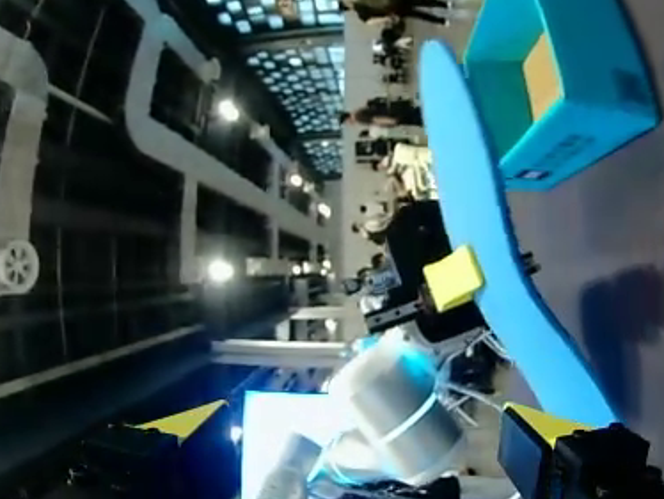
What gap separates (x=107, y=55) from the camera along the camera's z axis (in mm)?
3997

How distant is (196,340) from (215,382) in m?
0.918

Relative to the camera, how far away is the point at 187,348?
5.984 m

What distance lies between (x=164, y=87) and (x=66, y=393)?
15.742ft

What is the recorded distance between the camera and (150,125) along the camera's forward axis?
5.105 metres

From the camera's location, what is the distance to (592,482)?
0.055 metres

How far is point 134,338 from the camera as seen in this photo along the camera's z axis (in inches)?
194.17

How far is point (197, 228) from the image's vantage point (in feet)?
21.280

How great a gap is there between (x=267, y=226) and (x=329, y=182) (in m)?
1.558

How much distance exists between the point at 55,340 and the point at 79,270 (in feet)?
3.112

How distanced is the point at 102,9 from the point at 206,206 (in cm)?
404.5

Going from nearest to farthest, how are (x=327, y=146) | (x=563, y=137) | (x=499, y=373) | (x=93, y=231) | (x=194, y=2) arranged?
(x=563, y=137), (x=499, y=373), (x=93, y=231), (x=194, y=2), (x=327, y=146)

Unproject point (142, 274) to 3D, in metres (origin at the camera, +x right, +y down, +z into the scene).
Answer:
(-2.898, 0.336, 5.189)

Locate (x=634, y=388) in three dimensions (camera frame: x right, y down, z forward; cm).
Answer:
(38.0, 17.1, 33.3)

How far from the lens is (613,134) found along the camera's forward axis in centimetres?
34.4

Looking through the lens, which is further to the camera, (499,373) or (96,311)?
(96,311)

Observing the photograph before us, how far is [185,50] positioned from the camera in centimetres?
556.0

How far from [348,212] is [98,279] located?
4416mm

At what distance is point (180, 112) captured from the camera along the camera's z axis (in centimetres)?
579.7

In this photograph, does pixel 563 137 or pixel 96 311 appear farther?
pixel 96 311

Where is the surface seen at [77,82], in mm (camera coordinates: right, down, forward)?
(-3307, -2168, 3624)

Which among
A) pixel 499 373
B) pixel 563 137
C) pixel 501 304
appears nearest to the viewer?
pixel 501 304

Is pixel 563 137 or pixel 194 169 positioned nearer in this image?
pixel 563 137
